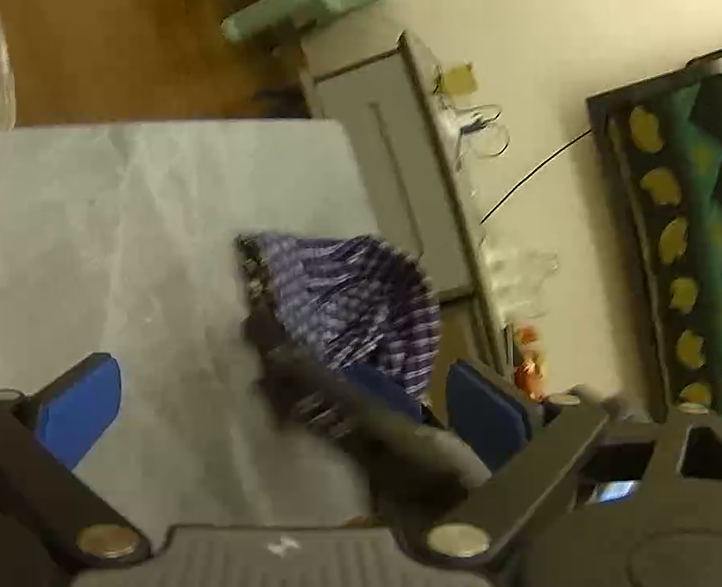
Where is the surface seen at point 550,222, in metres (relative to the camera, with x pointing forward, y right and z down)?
(1.635, 0.548, -0.193)

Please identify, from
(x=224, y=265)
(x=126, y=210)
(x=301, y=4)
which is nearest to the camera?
(x=126, y=210)

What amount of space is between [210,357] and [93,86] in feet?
3.136

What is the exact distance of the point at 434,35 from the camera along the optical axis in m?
1.566

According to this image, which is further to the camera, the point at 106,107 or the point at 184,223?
the point at 106,107

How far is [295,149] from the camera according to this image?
1.327 ft

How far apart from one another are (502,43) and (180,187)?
1.512m

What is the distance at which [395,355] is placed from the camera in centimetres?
36.1

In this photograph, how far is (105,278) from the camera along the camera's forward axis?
19.8cm

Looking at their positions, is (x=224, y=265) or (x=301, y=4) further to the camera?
(x=301, y=4)

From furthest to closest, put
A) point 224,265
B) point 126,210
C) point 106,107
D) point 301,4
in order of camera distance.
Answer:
point 301,4 → point 106,107 → point 224,265 → point 126,210

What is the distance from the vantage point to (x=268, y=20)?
137.6 centimetres

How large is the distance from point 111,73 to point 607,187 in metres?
1.308

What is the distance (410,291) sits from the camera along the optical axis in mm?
369

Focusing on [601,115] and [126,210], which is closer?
[126,210]

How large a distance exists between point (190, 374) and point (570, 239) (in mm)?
1571

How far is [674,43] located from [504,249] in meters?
0.800

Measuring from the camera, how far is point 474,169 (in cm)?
164.3

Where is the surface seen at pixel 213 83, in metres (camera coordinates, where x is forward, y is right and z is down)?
(1.354, -0.358, -0.515)

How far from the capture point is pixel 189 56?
1.284 meters

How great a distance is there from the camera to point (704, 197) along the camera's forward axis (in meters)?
1.432

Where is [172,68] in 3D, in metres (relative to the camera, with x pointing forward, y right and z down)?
(1.220, -0.420, -0.508)

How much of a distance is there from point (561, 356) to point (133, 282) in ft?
5.521
